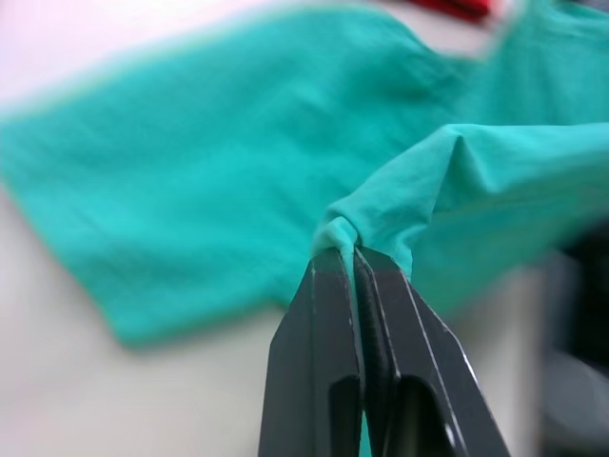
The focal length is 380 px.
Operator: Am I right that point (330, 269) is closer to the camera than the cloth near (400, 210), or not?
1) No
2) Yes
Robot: 2)
